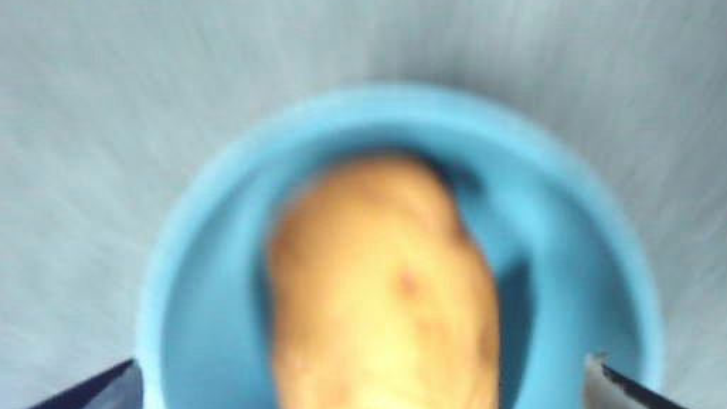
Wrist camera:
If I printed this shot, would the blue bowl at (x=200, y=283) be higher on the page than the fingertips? yes
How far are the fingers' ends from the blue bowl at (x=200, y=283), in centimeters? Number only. 6.3
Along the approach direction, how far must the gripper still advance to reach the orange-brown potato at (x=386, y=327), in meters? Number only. 0.014
